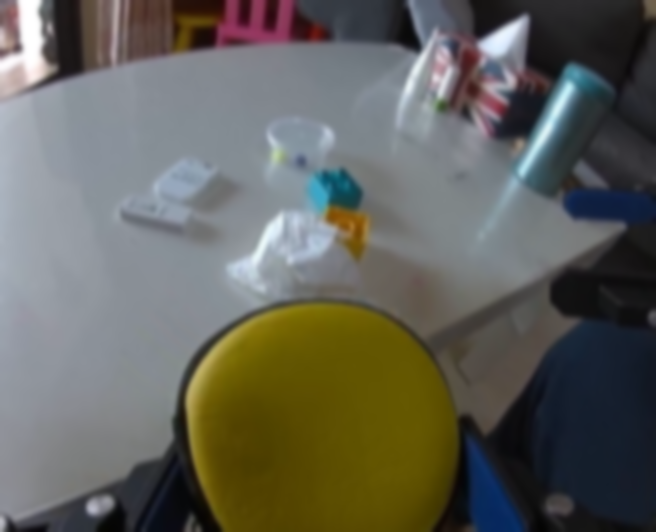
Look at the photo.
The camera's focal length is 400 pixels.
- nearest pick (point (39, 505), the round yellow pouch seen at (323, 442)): round yellow pouch seen at (323, 442)
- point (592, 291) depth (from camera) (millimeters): 117
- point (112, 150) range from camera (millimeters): 334
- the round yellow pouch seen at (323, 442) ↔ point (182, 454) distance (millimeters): 32
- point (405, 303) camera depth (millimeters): 273
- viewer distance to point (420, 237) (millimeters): 324
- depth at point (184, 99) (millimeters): 415
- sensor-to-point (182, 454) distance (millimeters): 78
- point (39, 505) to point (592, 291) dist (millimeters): 268
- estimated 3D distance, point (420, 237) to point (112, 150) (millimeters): 293
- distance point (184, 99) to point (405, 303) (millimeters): 340
